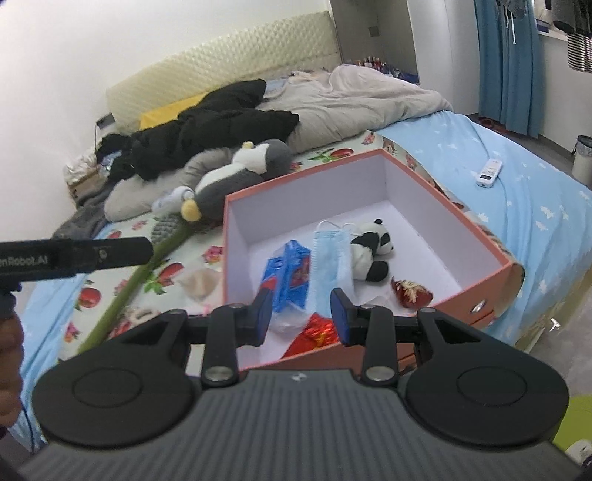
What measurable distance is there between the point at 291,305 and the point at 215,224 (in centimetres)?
35.9

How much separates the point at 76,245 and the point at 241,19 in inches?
86.18

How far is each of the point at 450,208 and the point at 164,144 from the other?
853mm

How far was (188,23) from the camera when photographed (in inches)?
59.30

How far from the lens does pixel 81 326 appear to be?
17.19 inches

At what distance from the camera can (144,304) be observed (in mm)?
485

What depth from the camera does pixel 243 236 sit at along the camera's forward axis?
0.523m

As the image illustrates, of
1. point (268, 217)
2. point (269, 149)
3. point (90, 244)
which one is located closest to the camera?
point (90, 244)

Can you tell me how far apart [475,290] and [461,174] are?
44.2 cm

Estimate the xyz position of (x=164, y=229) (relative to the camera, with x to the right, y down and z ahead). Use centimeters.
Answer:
(-32.5, 0.4, 60.1)

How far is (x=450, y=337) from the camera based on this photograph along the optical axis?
74 mm

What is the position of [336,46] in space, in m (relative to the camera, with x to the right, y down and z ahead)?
(0.279, -1.417, 1.802)

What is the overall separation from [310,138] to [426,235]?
512 millimetres

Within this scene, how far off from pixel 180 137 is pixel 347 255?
0.727 m

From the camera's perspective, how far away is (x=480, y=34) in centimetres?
148.8

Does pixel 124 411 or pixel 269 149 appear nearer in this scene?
pixel 124 411

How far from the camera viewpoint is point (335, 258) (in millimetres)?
382

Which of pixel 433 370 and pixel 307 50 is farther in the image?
pixel 307 50

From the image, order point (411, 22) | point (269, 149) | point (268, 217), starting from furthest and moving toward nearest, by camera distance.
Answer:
point (411, 22)
point (269, 149)
point (268, 217)

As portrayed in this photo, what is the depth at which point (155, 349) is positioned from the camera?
60 millimetres

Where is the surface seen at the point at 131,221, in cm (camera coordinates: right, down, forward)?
(-55.4, -1.9, 77.4)

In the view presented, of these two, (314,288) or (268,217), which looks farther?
(268,217)

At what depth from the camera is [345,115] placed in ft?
2.754
